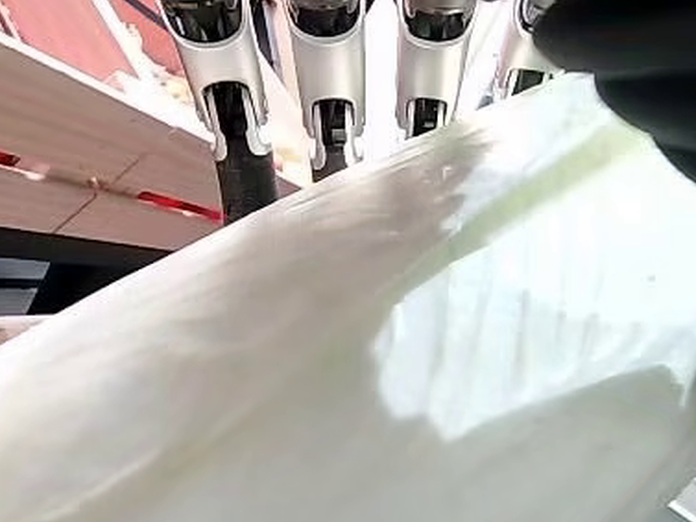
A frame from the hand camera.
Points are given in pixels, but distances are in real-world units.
How far is the point at (414, 373) to the point at (626, 403)? A rough figure will do. Tell me briefly.
Answer: Around 4 cm.
How far is the point at (602, 399) to the point at (416, 0)? A rough figure will do. Tell me briefly.
Answer: Around 9 cm.
How far is the point at (335, 82) to the point at (552, 290)? A rough figure will do. Tell me briefly.
Answer: Around 8 cm.
I'd like the distance from the camera to the point at (416, 0). A rough figure will do. Tell me briefly.
Answer: About 13 cm.
20 cm: is the point at (368, 482) farther than that from the camera? Write 1 for yes and 0 for no.
Answer: 0
What's the range from the camera to the point at (626, 403)? A rough figure will do. Tell me briefly.
Answer: Roughly 10 cm.
